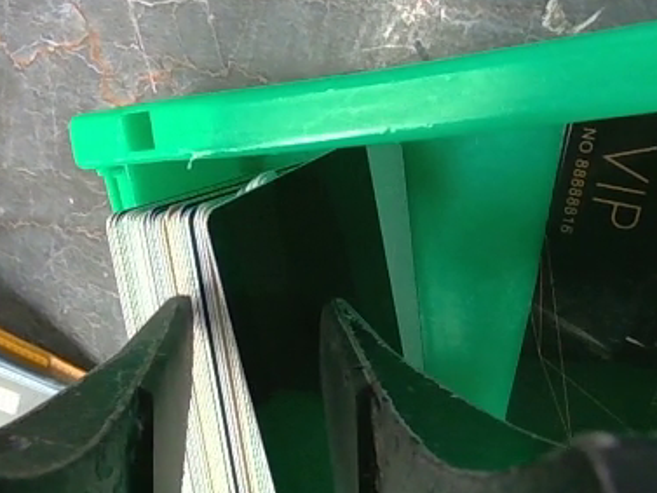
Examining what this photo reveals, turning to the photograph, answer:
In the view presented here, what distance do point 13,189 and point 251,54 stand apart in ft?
0.390

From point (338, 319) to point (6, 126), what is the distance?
0.176m

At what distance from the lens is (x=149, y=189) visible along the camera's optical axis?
5.71 inches

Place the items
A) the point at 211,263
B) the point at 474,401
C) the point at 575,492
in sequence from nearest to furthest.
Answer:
the point at 575,492 < the point at 211,263 < the point at 474,401

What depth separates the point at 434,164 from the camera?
6.58 inches

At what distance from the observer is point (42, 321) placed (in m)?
0.263

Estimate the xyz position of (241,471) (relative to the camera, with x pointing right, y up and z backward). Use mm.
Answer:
(-19, -49, -148)

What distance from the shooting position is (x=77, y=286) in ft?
0.817

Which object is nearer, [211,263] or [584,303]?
[211,263]

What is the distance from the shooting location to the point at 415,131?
10.1cm

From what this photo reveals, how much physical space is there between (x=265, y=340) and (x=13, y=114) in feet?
0.522

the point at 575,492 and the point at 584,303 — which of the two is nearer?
the point at 575,492

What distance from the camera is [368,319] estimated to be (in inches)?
6.21

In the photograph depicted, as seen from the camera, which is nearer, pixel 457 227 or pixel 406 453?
pixel 406 453

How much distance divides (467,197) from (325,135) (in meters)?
0.067

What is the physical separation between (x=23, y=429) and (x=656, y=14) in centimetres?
14.6

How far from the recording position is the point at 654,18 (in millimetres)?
150

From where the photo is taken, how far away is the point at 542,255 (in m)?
0.160

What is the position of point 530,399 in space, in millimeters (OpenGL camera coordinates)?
(49, -37, -171)

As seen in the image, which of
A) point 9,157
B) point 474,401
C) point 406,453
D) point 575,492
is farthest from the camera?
point 9,157

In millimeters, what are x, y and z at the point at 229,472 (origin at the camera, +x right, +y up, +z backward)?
(-22, -50, -151)

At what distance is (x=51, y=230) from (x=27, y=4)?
8.1cm

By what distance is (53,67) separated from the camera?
225mm
